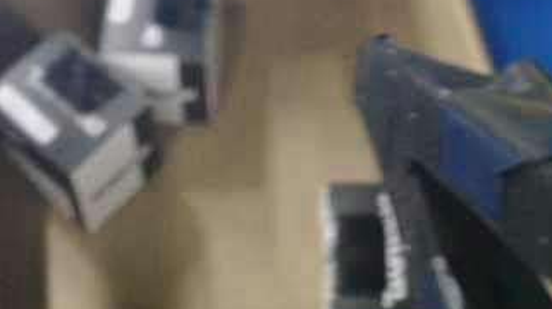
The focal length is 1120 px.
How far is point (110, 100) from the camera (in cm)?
46.7
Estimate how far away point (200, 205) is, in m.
0.494
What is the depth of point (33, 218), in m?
0.499
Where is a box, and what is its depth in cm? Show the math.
Position in the image: (73, 121)
Edge pixels: (15, 62), (138, 191)
Apparent span = sqrt((138 - 15)^2 + (191 - 62)^2) = 178 px
True span ≈ 8.0 cm
Distance = focal length * true span / apparent span = 1120 * 8.0 / 178 = 50.3 cm
